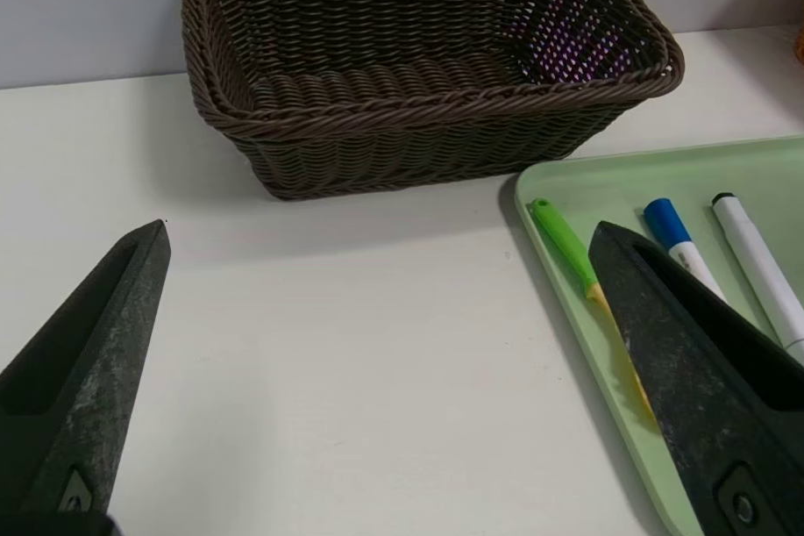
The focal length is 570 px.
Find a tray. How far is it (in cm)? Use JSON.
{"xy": [615, 204], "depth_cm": 39.3}
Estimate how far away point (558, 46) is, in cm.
43.6
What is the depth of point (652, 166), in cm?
41.3
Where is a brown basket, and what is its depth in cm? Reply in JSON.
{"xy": [421, 64], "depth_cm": 47.9}
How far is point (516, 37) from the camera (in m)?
0.476
